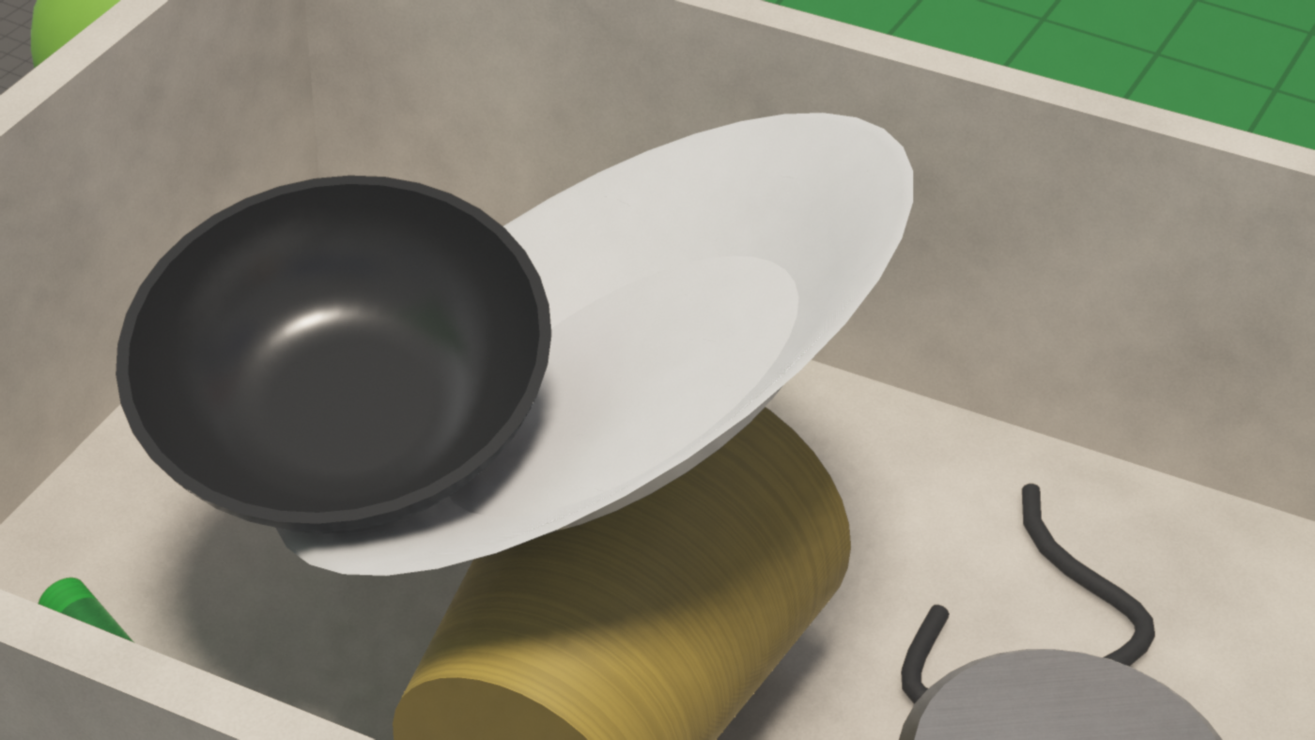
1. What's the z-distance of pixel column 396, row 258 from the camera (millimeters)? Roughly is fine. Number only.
577
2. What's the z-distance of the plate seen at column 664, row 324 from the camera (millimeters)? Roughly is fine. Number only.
564
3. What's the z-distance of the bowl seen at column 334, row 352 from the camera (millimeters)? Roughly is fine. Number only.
571
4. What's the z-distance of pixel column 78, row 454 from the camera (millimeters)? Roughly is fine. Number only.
657
